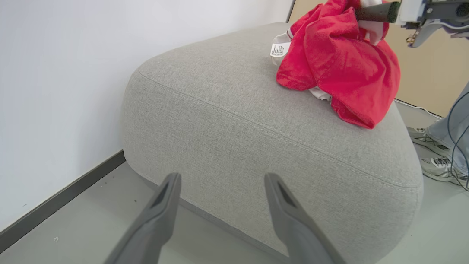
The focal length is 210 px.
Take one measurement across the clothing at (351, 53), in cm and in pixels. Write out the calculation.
True span ≈ 18.4 cm
Endpoints: (295, 22), (399, 81)
Span in the image = √((399 − 295)² + (81 − 22)²) = 120 px
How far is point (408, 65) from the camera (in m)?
1.408
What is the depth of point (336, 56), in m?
0.276
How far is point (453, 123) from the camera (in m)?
0.923
